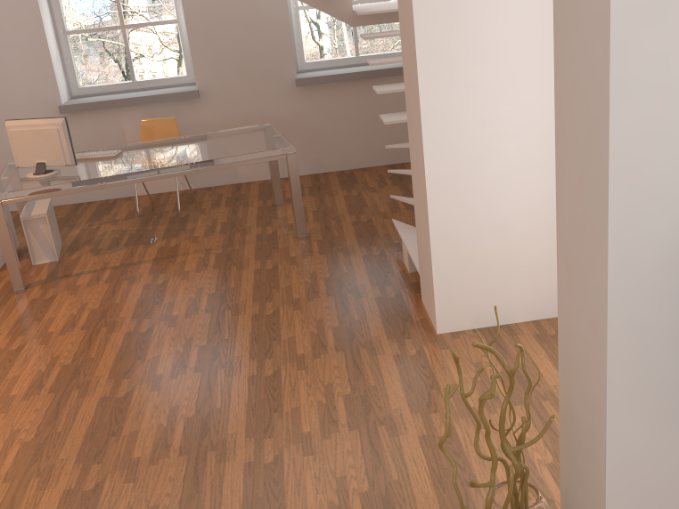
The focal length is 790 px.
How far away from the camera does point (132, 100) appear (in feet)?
25.4

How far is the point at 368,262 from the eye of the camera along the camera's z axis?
5738mm

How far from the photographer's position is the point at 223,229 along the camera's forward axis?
6830 millimetres

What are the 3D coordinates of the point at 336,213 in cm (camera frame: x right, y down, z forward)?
(-3, -36, 690)

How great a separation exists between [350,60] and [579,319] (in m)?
6.55

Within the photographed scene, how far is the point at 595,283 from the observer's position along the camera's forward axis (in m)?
1.88

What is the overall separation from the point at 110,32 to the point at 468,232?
6.76 meters

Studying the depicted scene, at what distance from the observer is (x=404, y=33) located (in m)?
4.27

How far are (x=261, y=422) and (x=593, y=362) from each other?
2.26 meters

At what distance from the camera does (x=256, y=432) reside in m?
3.82

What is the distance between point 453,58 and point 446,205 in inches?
30.9

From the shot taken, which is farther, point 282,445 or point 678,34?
point 282,445

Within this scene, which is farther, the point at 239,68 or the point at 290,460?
the point at 239,68

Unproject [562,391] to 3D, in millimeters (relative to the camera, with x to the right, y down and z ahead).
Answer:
(644, 397, 2260)

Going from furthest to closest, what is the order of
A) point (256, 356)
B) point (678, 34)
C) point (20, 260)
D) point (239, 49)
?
point (239, 49), point (20, 260), point (256, 356), point (678, 34)

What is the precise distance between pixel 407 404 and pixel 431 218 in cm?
104

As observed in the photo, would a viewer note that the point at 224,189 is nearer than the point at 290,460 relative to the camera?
No

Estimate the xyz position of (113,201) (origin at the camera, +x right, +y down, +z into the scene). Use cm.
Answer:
(-227, -53, 805)

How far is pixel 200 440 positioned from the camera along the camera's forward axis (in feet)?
12.5

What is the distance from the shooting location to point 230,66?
7790mm

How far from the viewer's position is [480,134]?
417 cm

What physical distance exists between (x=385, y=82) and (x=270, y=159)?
230 cm

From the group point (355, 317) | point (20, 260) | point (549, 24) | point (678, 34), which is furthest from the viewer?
point (20, 260)
